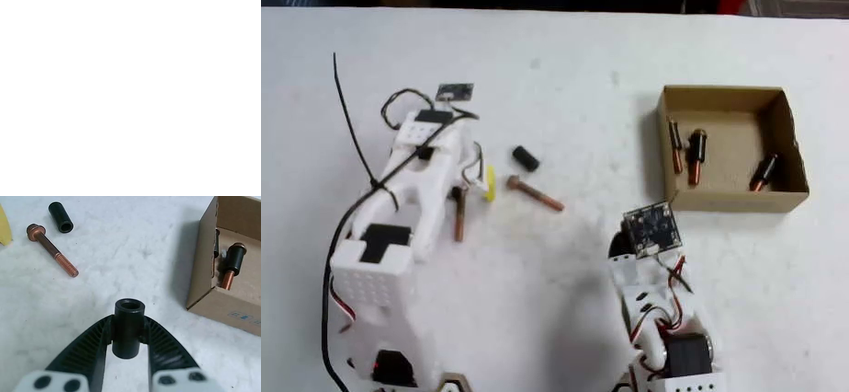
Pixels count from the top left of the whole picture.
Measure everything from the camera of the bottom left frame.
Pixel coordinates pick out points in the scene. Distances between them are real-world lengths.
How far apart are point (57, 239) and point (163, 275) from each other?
0.13 meters

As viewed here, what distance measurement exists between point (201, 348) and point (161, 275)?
8.6cm

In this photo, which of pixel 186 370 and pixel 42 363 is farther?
pixel 42 363

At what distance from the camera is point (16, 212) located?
0.768ft

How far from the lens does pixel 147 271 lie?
0.21 m

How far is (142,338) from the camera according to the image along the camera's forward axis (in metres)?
0.12

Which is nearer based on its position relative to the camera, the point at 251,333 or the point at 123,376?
the point at 123,376

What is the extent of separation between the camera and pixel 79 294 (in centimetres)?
19.1

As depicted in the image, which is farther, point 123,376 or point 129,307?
point 123,376

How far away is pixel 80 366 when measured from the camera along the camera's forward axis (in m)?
0.09

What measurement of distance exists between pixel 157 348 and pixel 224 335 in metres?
0.12

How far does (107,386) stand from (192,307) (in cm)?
10.8

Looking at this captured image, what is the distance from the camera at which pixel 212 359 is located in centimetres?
17.3

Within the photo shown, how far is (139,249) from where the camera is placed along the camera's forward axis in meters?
0.23

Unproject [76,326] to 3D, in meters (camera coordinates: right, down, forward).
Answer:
(-0.049, 0.033, 0.175)

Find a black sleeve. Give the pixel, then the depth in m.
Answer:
[129, 333], 0.121 m

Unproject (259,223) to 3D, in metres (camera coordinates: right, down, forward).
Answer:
(0.162, -0.084, 0.229)

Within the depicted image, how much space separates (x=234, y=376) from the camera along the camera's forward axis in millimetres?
168
